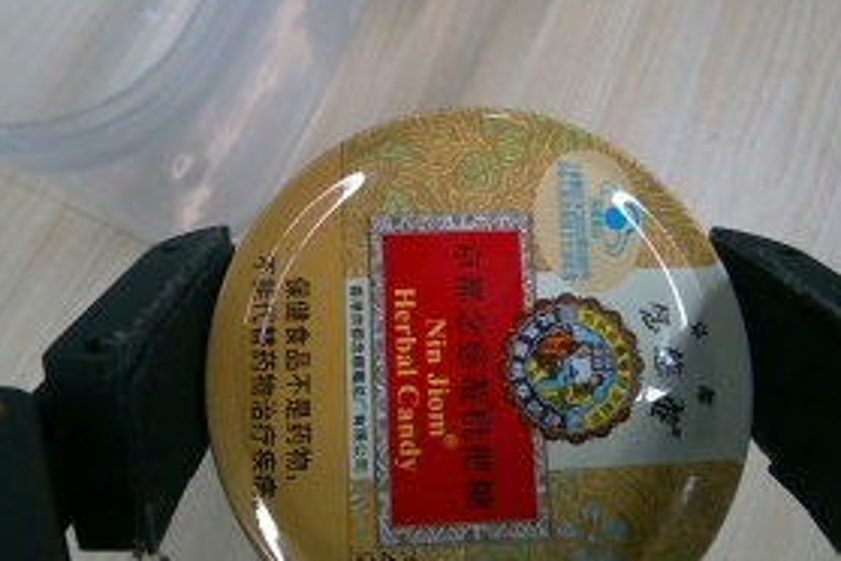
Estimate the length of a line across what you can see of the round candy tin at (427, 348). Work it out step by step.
Real size ≈ 6.2 cm
Opposite edges: (212, 348), (746, 348)
Size in the image = 746 - 212 = 534 px
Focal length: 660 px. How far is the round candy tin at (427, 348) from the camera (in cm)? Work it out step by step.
Distance = focal length · real size / size in the image = 660 · 6.2 / 534 = 7.7 cm
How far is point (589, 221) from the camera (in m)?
0.078
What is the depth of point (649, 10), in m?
0.251
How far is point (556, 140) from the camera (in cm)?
7.9
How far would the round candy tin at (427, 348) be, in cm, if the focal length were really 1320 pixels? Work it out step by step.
Distance = focal length · real size / size in the image = 1320 · 6.2 / 534 = 15.3 cm
